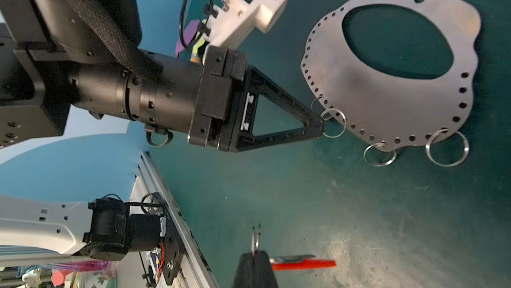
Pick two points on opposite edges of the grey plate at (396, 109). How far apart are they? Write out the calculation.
Real size: about 15.0 cm
Opposite edges: (304, 55), (473, 76)
Apparent size = sqrt((473 - 304)^2 + (76 - 55)^2) = 170 px
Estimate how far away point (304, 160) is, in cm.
26.6
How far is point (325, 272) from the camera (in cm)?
22.2
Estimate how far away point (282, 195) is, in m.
0.28
